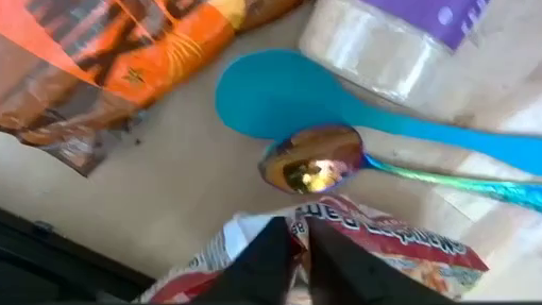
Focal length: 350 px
Input: depth of the shiny metal spoon at (316, 166)
Use millimeters.
Output: approx. 141 millimetres
Input: What's the depth of the orange-brown bag at (120, 36) in this frame in millimeters?
Output: approx. 104 millimetres
Input: Which has the lower depth value, the spot at pixel (481, 286) or the spot at pixel (427, 257)?
Output: the spot at pixel (427, 257)
Input: Compute the depth of the blue spoon at (342, 104) in camera coordinates. Use millimeters.
Output: approx. 142 millimetres
